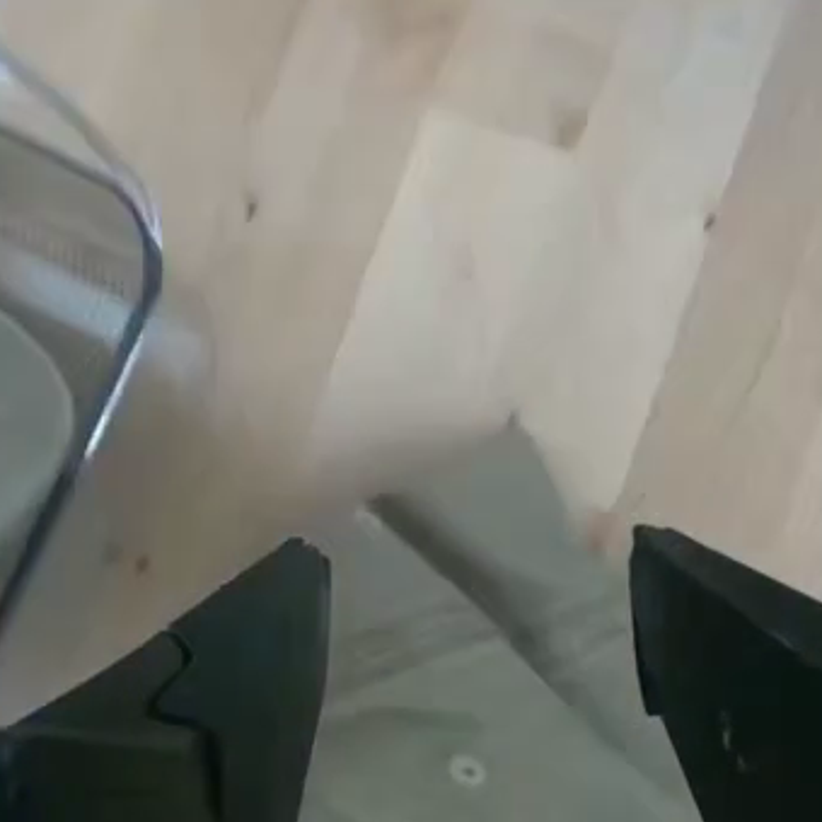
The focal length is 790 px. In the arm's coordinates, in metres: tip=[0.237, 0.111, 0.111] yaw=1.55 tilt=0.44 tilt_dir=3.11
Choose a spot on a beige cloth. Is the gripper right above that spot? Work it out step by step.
Beige cloth: pixel (465, 612)
Going straight down, the gripper lands at: (439, 519)
Offset right in the image ≈ 0.005 m
Offset up in the image ≈ -0.022 m
Image right, in the arm's axes = (cos(yaw), sin(yaw)) = (cos(1.55), sin(1.55)) = (0.021, 1.000)
Image up, in the arm's axes = (-sin(yaw), cos(yaw)) = (-1.000, 0.021)
Move = offset right · image right + offset up · image up = 0.005 · (0.021, 1.000) + (-0.022) · (-1.000, 0.021) = (0.022, 0.005) m
New position = tip + move = (0.237, 0.111) + (0.022, 0.005) = (0.259, 0.116) m
Distance to move = √(0.022² + 0.005²) = 0.023 m
Lined up (within 0.02 m)? 0.023 ≥ 0.02, so no
